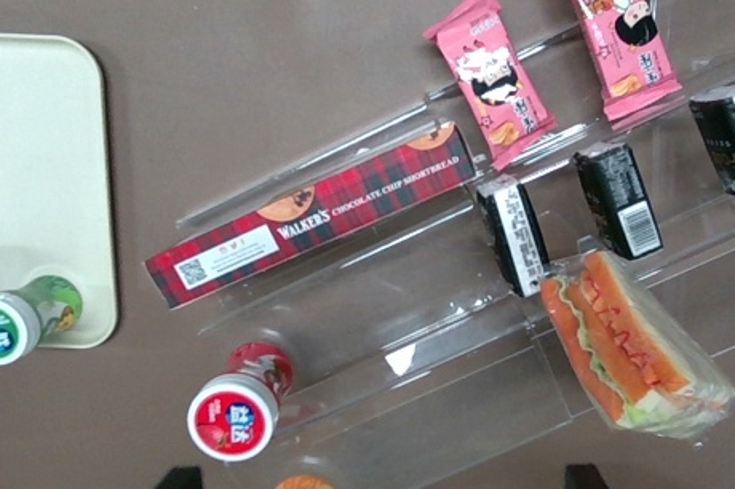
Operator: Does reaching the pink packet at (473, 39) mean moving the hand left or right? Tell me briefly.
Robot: Right, as far as I can tell.
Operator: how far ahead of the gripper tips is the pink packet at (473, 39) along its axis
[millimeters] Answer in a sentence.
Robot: I'd say 314 millimeters.
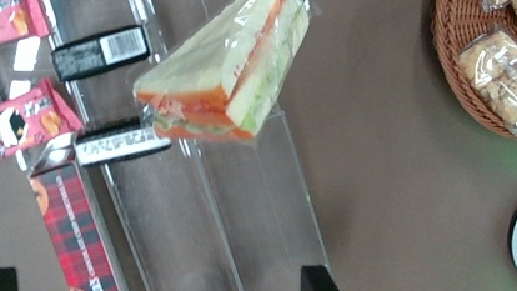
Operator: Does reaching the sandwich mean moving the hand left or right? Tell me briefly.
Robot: Right, as far as I can tell.
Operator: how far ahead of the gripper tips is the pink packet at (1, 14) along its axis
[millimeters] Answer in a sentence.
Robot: I'd say 287 millimeters.
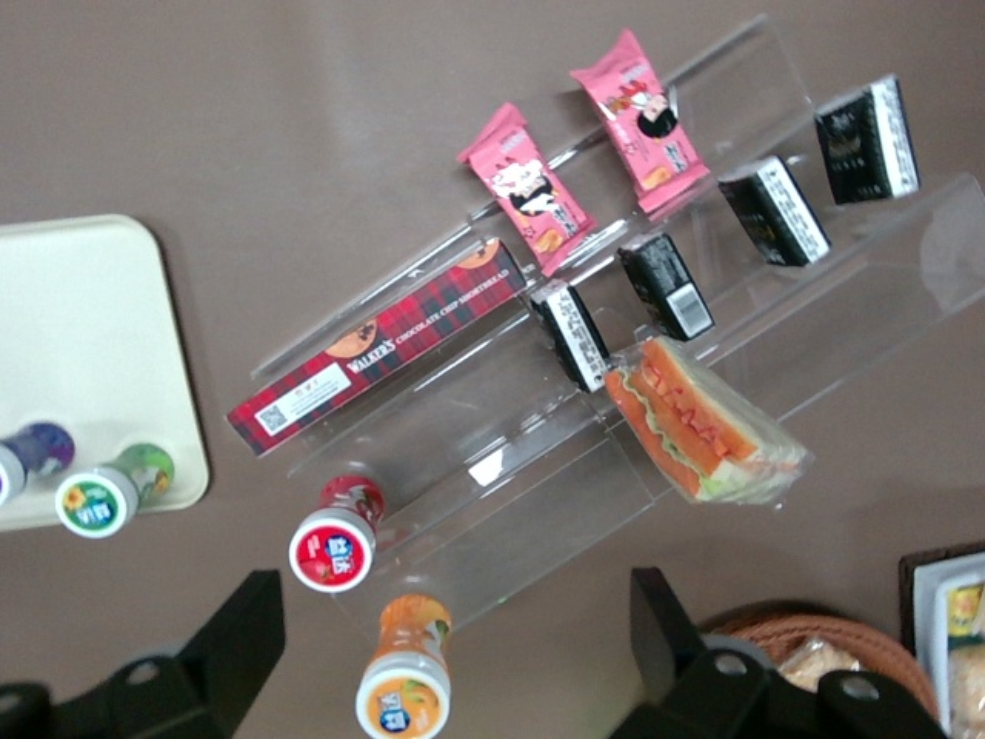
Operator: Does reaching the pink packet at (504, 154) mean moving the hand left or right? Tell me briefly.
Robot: Right, as far as I can tell.
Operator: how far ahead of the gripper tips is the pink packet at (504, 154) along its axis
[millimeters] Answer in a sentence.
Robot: I'd say 317 millimeters.
